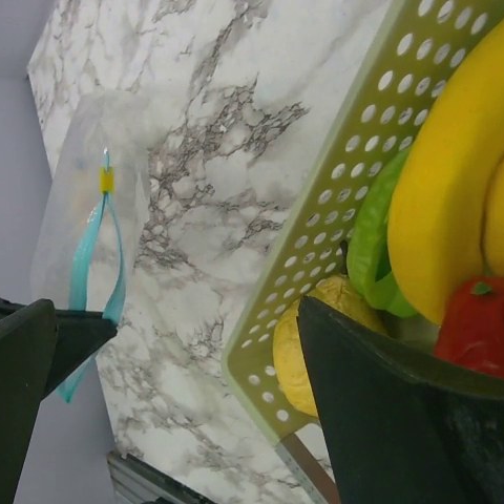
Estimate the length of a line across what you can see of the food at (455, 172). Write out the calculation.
True size ≈ 12.2 cm
Edges: (416, 308), (498, 24)
Size in pixels = √((498 - 416)² + (308 - 24)²) = 296 px
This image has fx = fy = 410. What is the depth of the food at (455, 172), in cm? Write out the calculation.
Depth = focal length · true size / size in pixels = 410 · 12.2 / 296 = 16.9 cm
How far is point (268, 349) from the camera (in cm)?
29.9
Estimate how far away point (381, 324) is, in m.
0.247
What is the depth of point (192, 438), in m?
0.509
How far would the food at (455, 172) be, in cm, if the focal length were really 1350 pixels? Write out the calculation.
Depth = focal length · true size / size in pixels = 1350 · 12.2 / 296 = 55.6 cm
